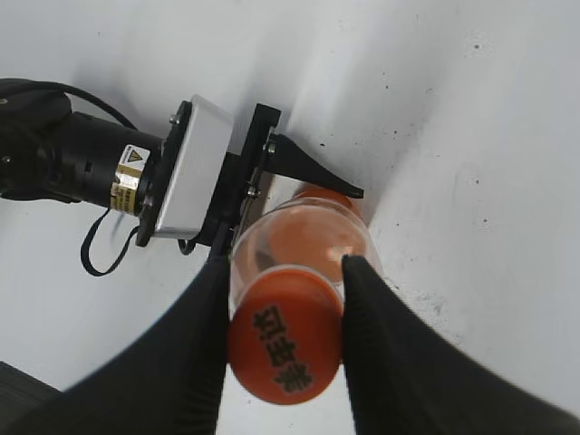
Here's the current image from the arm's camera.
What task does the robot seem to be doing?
Handling a bottle with two arms

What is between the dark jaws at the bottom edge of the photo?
The round orange end of a bottle-like object is between the jaws.

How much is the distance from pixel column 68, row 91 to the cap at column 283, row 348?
26.8 cm

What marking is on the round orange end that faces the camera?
It has white characters printed on it.

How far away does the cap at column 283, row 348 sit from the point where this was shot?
10.7 cm

